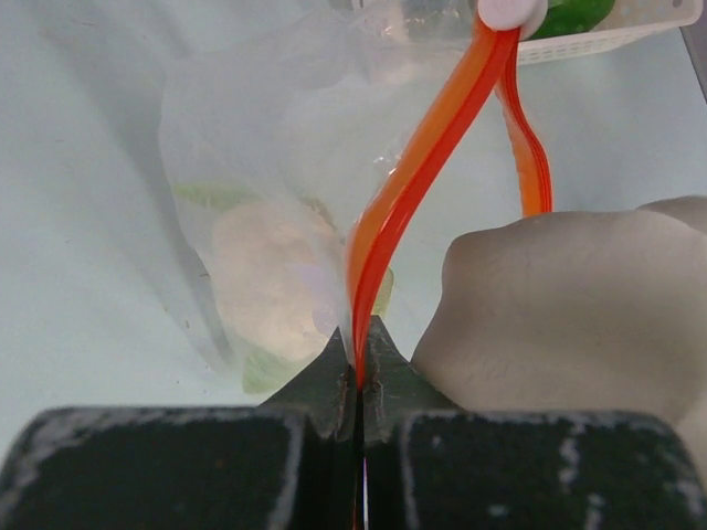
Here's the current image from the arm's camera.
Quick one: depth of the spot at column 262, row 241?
35.4 cm.

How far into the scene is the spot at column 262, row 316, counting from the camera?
35.9 cm.

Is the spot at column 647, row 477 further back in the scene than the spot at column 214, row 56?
No.

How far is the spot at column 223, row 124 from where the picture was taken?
34.9 cm.

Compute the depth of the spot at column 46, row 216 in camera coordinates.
31.4 cm.

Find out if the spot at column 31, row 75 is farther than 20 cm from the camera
Yes.

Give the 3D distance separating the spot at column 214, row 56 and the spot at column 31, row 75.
11.6 cm.

